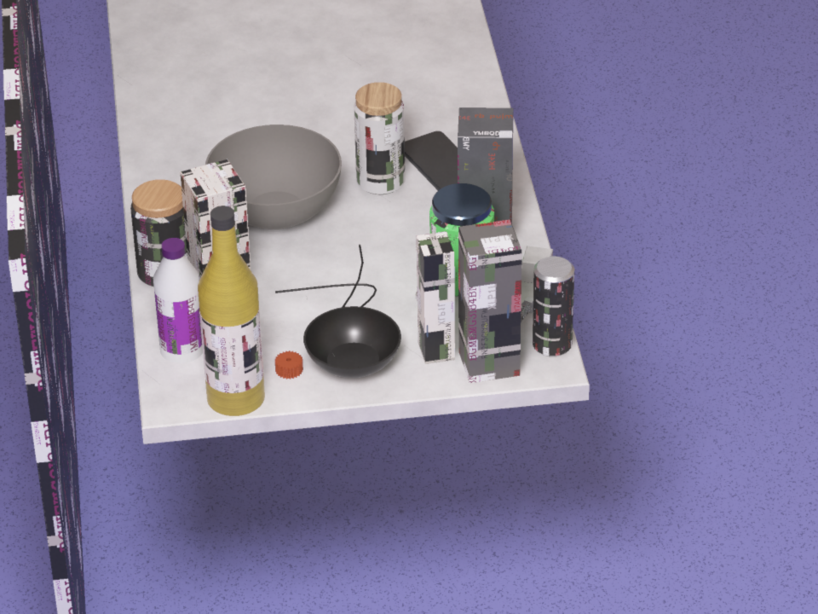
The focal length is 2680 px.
dist the bottle near (230, 324) to the bowl near (352, 341)?
0.25 meters.
What's the camera depth reading for the box near (435, 298)?
3.47 meters.
Estimate how far from the lens pixel (250, 360) is.
3.42 meters.
